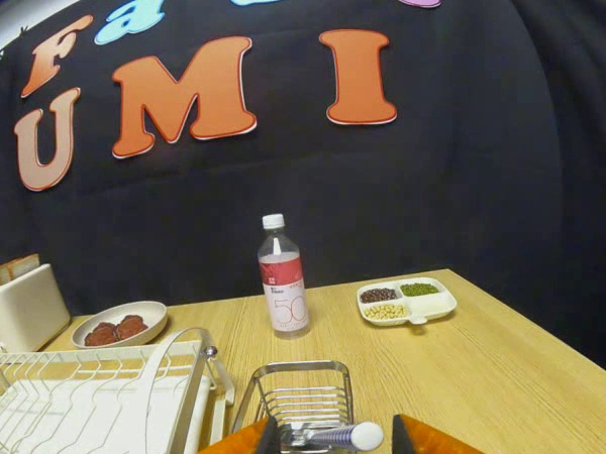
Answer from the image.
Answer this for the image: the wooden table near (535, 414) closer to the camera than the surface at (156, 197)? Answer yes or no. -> yes
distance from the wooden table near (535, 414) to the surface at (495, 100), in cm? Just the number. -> 73.7
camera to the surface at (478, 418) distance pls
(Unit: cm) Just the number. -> 21.5
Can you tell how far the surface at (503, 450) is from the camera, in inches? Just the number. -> 6.6
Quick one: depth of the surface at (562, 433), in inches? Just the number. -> 6.3
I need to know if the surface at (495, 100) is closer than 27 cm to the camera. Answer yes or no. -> no
